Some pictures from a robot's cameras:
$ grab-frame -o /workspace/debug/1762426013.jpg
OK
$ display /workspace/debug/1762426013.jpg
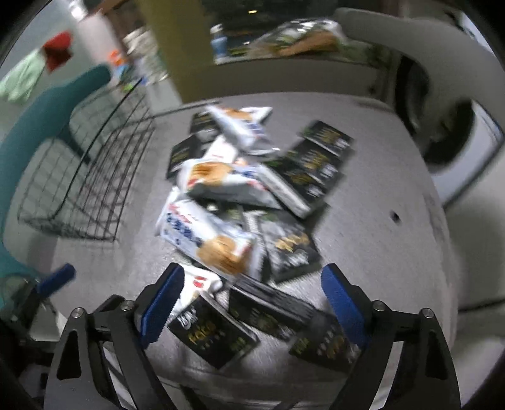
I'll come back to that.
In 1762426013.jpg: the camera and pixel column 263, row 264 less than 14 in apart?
yep

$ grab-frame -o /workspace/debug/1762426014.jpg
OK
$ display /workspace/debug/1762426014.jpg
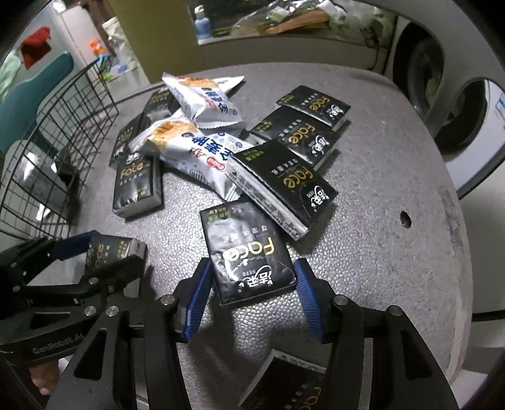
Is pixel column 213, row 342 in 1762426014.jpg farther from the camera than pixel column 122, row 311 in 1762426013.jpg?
yep

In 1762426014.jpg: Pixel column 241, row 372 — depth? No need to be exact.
4 in

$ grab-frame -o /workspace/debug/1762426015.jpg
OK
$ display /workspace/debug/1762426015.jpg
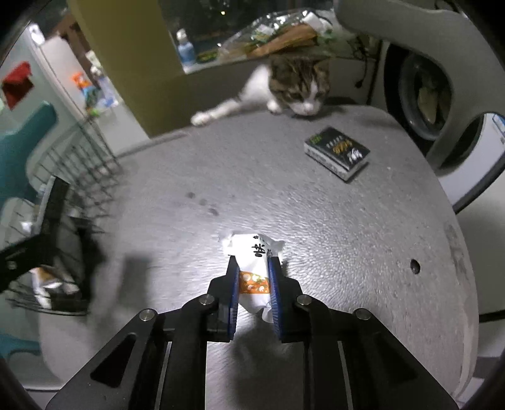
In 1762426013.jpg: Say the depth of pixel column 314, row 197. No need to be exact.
7 in

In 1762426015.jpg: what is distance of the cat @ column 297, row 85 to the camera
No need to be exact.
8 in

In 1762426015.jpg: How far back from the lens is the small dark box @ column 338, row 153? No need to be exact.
7 in

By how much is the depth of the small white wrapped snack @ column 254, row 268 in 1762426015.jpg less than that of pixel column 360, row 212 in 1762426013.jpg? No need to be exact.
3 in

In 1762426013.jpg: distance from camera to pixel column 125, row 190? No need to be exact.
11 in

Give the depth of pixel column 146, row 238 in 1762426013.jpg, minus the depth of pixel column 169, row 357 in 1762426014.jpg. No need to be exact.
7 in

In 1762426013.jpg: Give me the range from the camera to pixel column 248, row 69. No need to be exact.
26 in

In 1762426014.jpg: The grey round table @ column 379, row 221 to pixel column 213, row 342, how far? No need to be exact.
6 in

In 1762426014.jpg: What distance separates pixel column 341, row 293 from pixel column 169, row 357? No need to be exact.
4 in

